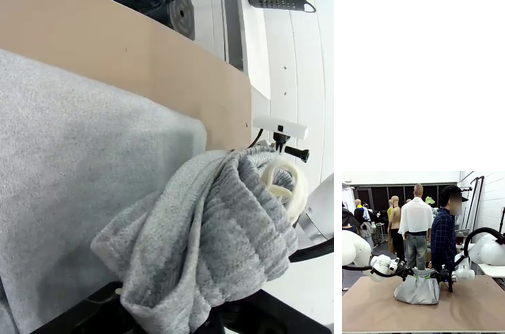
Operator: which one closer to camera, pixel (322, 290) or the flat cloth at (65, 181)? Tell me briefly.
Robot: It looks like the flat cloth at (65, 181) is nearer.
Operator: Between pixel (39, 103) and pixel (204, 27), which is at greater depth? Tell me briefly.
Robot: Pixel (204, 27).
Operator: How far is pixel (173, 12) from me, looking through this camera? Tell me briefly.
Robot: It's about 84.5 cm away.
Operator: Tell me the distance between the flat cloth at (65, 181) and pixel (173, 12). Tell me briefly.
Robot: Estimated: 91.9 cm.
Operator: Pixel (314, 53) or pixel (227, 136): which one is nearer the camera? Tell me briefly.
Robot: Pixel (227, 136), I think.
Operator: Checking: how far is pixel (288, 119) from my camera right now? Tell me briefly.
Robot: Close to 148.4 cm.
